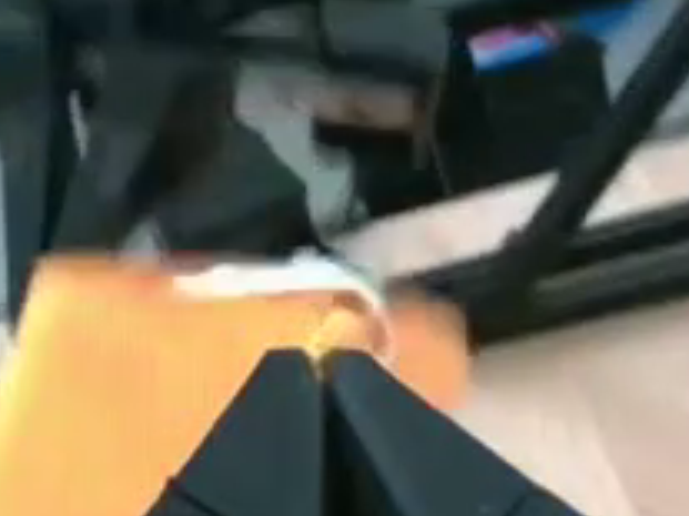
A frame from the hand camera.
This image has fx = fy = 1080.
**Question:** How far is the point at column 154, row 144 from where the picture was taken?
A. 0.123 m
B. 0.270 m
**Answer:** B. 0.270 m

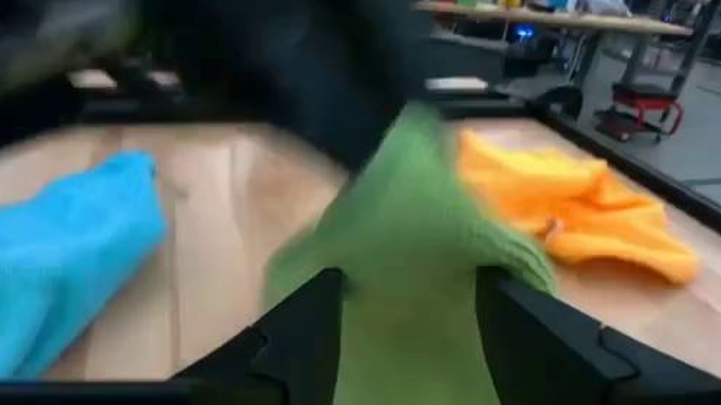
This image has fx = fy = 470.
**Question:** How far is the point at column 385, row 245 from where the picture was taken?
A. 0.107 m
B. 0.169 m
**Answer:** A. 0.107 m

